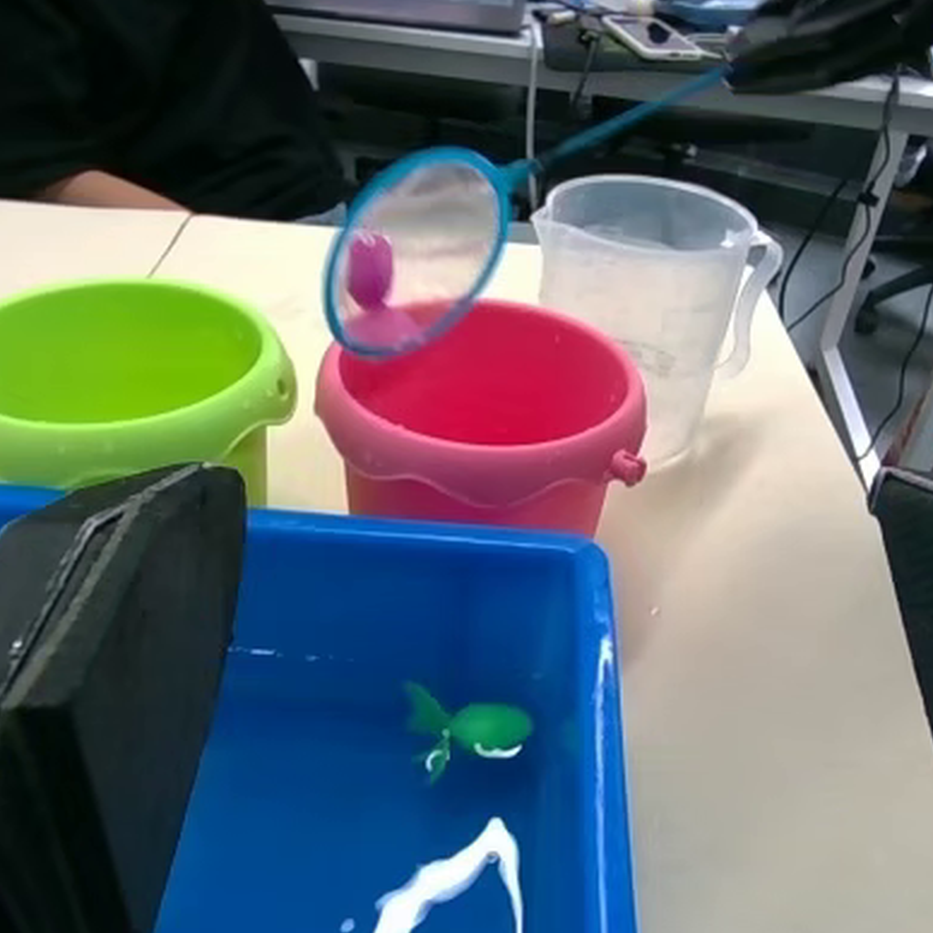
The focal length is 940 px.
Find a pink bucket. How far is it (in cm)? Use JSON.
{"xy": [503, 424], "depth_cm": 37.8}
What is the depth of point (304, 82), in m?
1.05
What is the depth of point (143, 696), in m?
0.07
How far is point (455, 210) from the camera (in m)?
0.30
